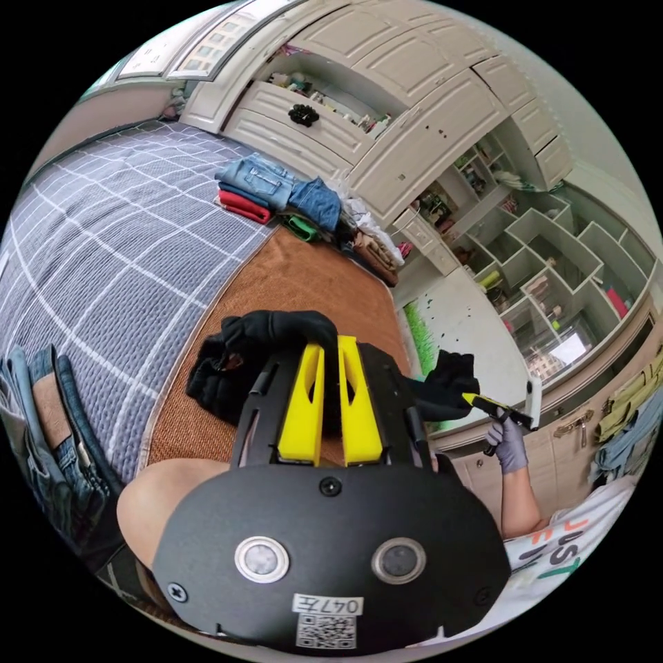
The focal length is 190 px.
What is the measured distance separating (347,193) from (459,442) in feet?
7.855

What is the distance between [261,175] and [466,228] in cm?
252.4

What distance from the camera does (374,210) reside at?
1509mm

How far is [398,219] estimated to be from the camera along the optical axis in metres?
1.510

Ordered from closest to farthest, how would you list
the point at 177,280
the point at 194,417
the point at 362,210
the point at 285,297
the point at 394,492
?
the point at 394,492 < the point at 194,417 < the point at 177,280 < the point at 285,297 < the point at 362,210

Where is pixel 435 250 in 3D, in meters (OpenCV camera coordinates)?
(1.073, -0.900, 1.744)

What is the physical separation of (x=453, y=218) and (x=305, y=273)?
97.37 inches

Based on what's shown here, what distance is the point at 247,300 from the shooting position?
47.6cm

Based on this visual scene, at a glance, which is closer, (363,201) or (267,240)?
(267,240)

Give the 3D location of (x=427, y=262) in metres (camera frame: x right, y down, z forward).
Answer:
(1.258, -0.975, 2.279)

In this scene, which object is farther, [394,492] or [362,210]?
[362,210]

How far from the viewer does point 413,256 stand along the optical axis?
2354 mm

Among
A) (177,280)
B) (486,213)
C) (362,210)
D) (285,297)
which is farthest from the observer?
(486,213)

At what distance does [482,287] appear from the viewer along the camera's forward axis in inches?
64.56

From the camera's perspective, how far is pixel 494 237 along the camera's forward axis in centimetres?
196.6

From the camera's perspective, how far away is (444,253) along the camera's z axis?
69.82 inches

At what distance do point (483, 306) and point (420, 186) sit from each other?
124.6cm

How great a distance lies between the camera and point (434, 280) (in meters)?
2.148

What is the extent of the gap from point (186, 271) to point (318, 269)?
51.3 cm

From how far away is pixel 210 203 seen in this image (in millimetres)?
571

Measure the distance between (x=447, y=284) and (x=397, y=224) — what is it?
0.947 metres

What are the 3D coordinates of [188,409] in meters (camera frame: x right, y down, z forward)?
(-0.246, 0.125, 0.259)
